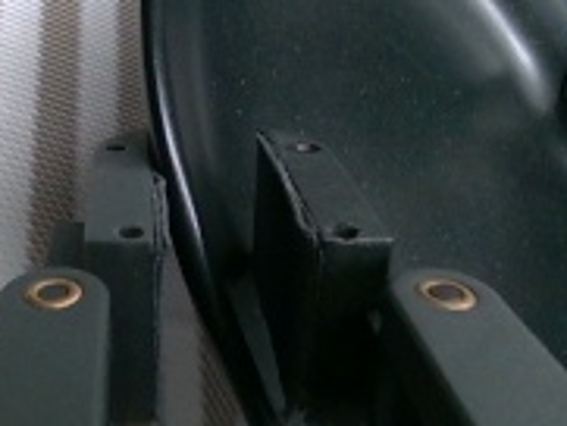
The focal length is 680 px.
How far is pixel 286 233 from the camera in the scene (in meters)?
0.09

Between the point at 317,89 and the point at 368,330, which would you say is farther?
the point at 317,89

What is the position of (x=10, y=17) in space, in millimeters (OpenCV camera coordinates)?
(-64, -46, 148)

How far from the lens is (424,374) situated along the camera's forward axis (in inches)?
2.57

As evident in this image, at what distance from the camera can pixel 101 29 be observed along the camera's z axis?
169mm

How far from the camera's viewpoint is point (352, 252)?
3.01 inches

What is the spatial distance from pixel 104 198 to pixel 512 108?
7.16 inches

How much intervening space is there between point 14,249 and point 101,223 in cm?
6.6

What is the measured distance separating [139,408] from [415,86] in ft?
0.50

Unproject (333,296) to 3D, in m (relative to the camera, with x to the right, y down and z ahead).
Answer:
(0.005, 0.009, 0.078)

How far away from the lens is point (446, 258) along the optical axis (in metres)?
0.20

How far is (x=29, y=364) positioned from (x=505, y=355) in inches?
1.64

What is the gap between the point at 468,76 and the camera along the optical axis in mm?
225

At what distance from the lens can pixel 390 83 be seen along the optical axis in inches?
7.84

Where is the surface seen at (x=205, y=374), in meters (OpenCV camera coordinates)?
(-0.019, 0.037, 0.161)

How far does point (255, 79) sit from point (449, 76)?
3.41 inches

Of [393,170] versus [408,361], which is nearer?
[408,361]

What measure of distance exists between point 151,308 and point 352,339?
0.075 ft

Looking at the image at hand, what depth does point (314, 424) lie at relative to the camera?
0.09 m

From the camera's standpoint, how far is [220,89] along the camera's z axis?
0.14 metres
